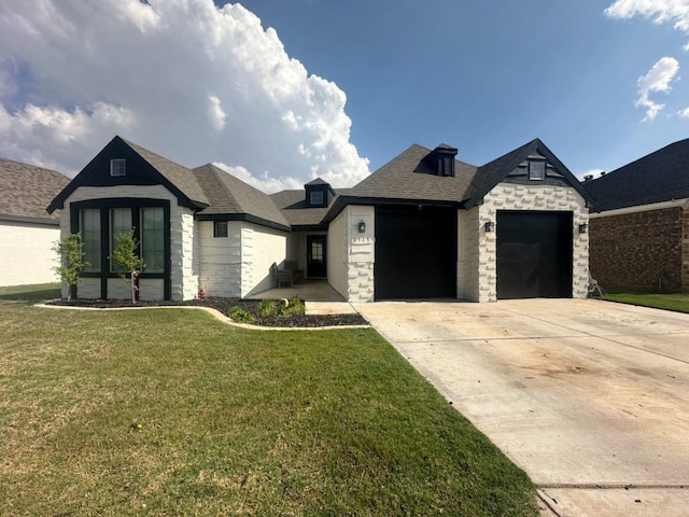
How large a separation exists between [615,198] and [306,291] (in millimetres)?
17341

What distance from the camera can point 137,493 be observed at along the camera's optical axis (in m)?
2.09

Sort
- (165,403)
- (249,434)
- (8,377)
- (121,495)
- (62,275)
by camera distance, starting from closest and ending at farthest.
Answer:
1. (121,495)
2. (249,434)
3. (165,403)
4. (8,377)
5. (62,275)

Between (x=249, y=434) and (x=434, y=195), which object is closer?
(x=249, y=434)

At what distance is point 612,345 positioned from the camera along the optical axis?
5438 millimetres

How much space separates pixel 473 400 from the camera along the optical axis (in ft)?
11.4

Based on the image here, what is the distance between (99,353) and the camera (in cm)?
494

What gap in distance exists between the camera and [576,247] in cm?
1073

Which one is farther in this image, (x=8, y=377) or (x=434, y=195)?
(x=434, y=195)

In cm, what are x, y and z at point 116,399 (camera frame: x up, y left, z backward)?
(-166, 268, -343)

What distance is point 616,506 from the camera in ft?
6.66

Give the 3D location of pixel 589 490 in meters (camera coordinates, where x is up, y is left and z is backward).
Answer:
(-1.74, -1.84, -2.18)

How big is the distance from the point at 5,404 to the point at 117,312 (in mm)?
5338

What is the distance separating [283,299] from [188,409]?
21.2 ft

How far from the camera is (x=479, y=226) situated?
33.1 feet

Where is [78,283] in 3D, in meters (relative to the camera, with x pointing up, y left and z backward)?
(-0.87, 9.21, -10.05)

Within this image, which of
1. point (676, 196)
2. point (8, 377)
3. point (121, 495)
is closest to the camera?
point (121, 495)

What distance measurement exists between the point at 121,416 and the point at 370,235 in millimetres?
8083

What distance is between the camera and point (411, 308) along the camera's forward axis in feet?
29.4

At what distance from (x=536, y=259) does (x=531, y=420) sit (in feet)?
31.3

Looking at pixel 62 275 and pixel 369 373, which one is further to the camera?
pixel 62 275

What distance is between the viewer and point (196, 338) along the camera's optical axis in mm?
5746

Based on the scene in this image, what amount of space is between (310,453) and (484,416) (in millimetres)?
1924
